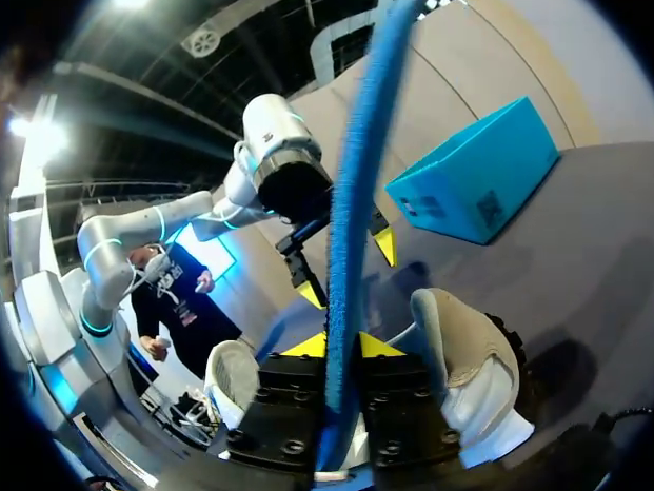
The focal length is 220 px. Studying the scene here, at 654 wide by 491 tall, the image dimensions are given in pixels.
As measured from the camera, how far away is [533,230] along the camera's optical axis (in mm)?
197

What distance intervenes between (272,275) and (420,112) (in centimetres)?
198.0

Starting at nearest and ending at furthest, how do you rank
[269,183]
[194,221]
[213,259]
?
[269,183] → [194,221] → [213,259]

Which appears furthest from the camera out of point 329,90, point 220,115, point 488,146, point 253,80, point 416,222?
point 220,115

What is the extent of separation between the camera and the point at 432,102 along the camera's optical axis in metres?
1.397

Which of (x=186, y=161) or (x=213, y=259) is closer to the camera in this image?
(x=213, y=259)

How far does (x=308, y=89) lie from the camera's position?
4.652 metres

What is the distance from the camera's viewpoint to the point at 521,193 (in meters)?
0.248

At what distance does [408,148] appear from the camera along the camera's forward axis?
1.623 metres

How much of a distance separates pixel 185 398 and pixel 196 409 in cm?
15.7

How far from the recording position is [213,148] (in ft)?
15.609

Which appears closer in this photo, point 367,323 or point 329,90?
point 367,323

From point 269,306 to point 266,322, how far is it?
189 mm

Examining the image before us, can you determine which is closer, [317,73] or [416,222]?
[416,222]

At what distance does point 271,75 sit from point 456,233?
17.485 ft

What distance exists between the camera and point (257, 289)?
206.0 cm

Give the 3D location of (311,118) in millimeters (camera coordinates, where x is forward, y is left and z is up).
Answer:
(1577, 144, 1019)

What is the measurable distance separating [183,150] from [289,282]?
4433 mm

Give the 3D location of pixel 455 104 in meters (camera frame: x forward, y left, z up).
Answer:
(1.330, -1.025, 1.179)

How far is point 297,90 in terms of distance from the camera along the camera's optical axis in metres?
4.685

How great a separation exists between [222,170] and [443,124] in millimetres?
5694

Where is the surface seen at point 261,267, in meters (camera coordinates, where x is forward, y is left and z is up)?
(2.063, 0.628, -0.203)

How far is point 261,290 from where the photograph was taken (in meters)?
2.065
